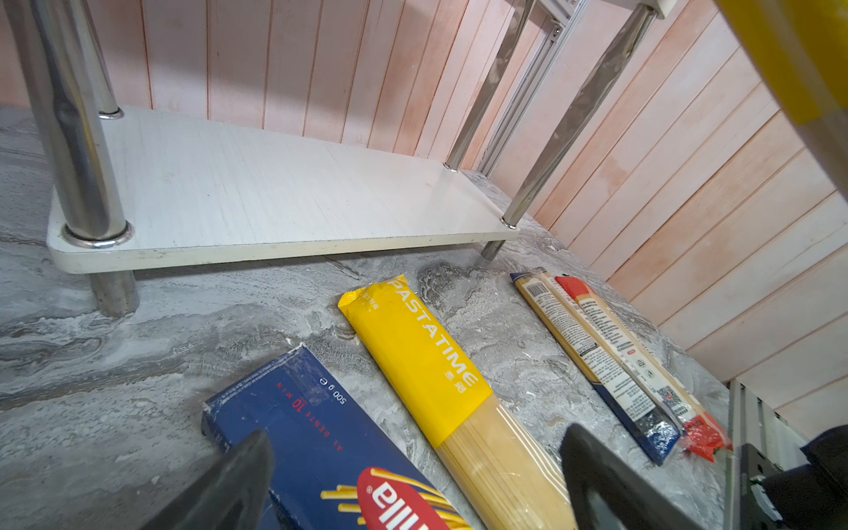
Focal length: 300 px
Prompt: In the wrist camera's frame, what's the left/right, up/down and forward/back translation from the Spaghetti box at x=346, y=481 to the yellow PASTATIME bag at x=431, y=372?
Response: Right by 5.3 centimeters, then up by 2.9 centimeters, then forward by 9.2 centimeters

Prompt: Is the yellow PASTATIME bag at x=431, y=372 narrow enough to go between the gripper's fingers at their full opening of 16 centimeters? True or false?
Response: True

